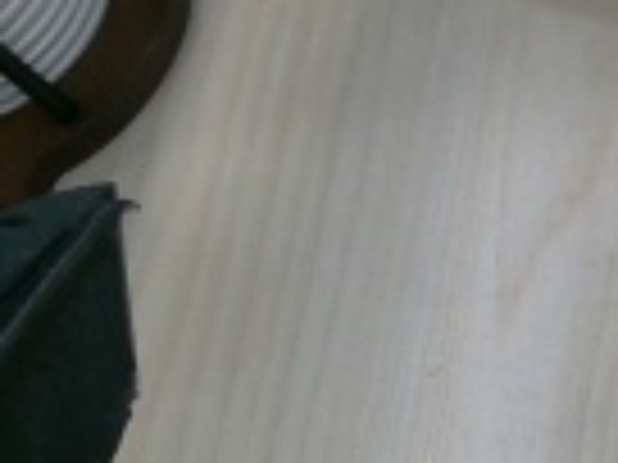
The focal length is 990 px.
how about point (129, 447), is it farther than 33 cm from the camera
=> no
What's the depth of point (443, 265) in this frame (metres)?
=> 0.232 m
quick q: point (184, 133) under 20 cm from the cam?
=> no
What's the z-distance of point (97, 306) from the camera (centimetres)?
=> 9.0 cm
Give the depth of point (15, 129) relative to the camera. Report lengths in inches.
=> 11.5 in
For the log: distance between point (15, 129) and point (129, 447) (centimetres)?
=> 10.0 cm
